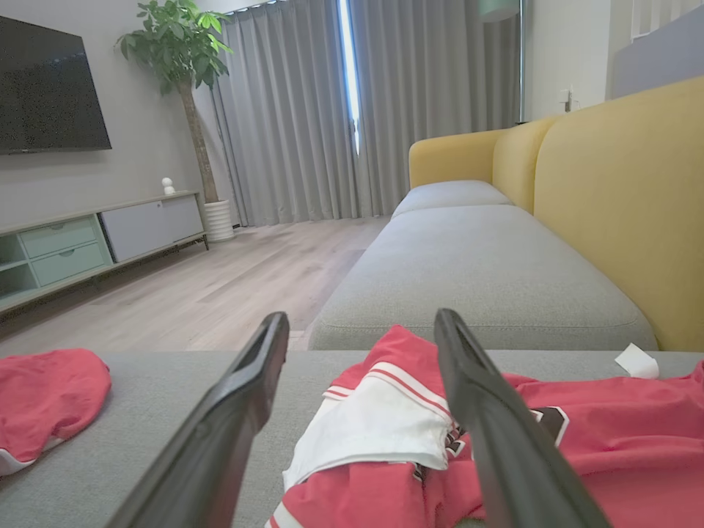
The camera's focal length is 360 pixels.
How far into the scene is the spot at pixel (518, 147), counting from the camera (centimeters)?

166.1 cm

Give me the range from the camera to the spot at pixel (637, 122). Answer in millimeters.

664 mm

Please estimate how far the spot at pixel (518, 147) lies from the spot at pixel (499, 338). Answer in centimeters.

138.2 cm

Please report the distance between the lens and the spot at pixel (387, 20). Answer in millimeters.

3257 mm

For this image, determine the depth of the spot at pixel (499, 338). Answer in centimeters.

55.4 cm

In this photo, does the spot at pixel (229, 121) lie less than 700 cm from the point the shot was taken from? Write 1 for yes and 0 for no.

1

